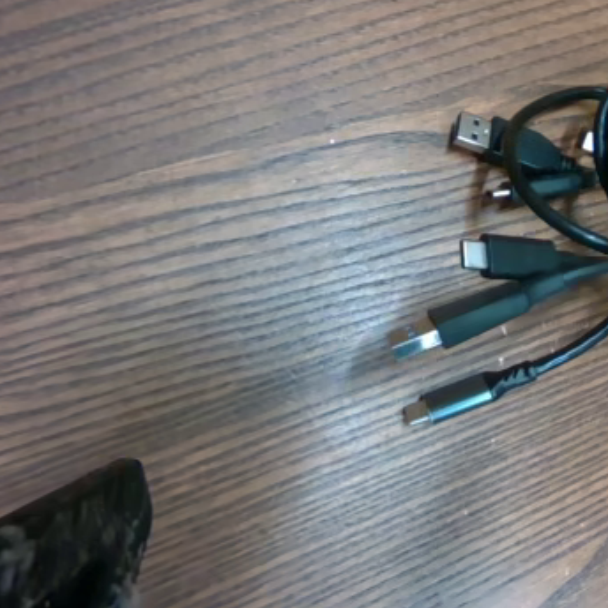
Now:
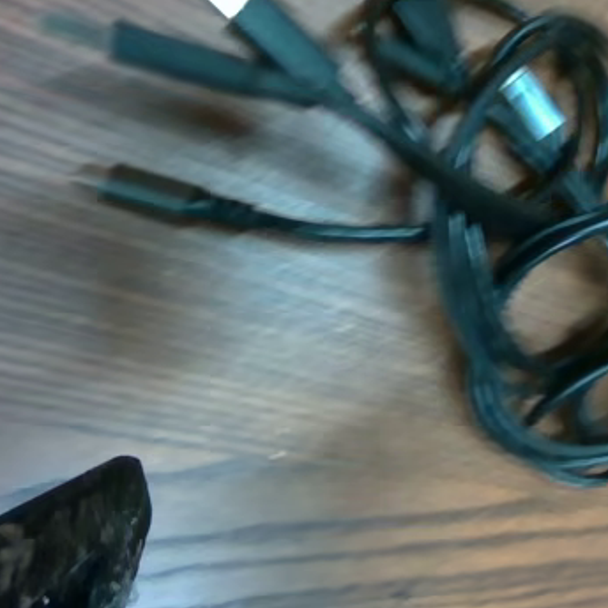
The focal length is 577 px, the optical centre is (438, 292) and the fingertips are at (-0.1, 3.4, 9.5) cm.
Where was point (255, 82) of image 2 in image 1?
[533, 295]
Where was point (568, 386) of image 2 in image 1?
out of view
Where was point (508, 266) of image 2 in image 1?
out of view
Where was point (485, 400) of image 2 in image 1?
out of view
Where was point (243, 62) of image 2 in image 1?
[515, 287]
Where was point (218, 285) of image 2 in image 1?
[527, 424]
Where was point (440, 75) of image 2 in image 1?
[566, 180]
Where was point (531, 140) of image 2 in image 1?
out of view
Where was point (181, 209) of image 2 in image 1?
[490, 397]
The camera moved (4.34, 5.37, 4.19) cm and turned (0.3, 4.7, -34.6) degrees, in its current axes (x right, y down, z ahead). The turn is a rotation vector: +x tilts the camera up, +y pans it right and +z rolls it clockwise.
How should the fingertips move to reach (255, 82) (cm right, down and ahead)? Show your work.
In image 1: (533, 295)
Lens distortion: small
Without the rotation = (533, 295) rotated by (-0.3, -4.7, 34.6) degrees = (469, 337)
Disparity in y = 337 - 82 = 255 px
Pixels from centre = 337 - 292 = 45 px
Depth = (focal length × move down - pixels from centre × move ahead) / disparity = (577 × 5.37 - 45 × 4.19) / 255 = (3098.49 - 188.55) / 255 = 2909.94 / 255 = 11.4 cm
Right of the camera = (x - centre x) × depth / focal length = (255 - 438) × 11.4 / 577 = -3.6 cm
Down from the camera = (y - centre y) × depth / focal length = (82 - 292) × 11.4 / 577 = -4.1 cm
From the fingertips = (right, down, depth) - fingertips = (-3.6, -4.1, 11.4) - (-0.1, 3.4, 9.5) = (-3.5, -7.5, 1.9) cm
Between the fingers? no
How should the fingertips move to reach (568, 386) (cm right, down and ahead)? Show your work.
In image 1: out of view, so can't triangulate
Estimated depth ≈ 18.4 cm
Right of the camera = (x - centre x) × depth / focal length = (568 - 438) × 18.4 / 577 = 4.1 cm
Down from the camera = (y - centre y) × depth / focal length = (386 - 292) × 18.4 / 577 = 3.0 cm
From the fingertips = (right, down, depth) - fingertips = (4.1, 3.0, 18.4) - (-0.1, 3.4, 9.5) = (4.2, -0.4, 8.9) cm
Between the fingers? no
